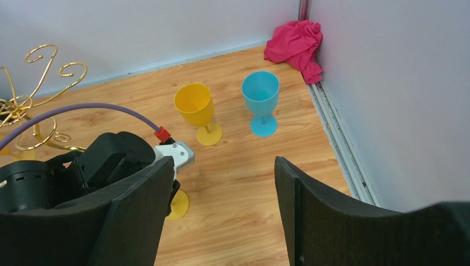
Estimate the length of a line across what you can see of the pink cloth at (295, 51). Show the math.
True span ≈ 15.1 cm
Edges: (264, 51), (314, 51)
Span in the image = 314 − 264 = 50 px
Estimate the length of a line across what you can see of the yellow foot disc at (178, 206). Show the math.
True span ≈ 6.8 cm
Edges: (172, 220), (185, 193)
Span in the image = √((185 − 172)² + (220 − 193)²) = 30 px
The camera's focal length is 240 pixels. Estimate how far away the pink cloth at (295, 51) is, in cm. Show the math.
Depth = focal length × true span / span in the image = 240 × 15.1 / 50 = 72.5 cm
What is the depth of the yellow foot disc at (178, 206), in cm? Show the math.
Depth = focal length × true span / span in the image = 240 × 6.8 / 30 = 54.4 cm
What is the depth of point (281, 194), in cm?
13.0
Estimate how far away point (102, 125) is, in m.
0.74
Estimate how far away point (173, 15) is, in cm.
70.3
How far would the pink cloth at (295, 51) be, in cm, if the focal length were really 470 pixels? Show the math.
Depth = focal length × true span / span in the image = 470 × 15.1 / 50 = 141.9 cm
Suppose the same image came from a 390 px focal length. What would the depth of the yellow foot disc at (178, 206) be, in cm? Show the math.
Depth = focal length × true span / span in the image = 390 × 6.8 / 30 = 88.4 cm
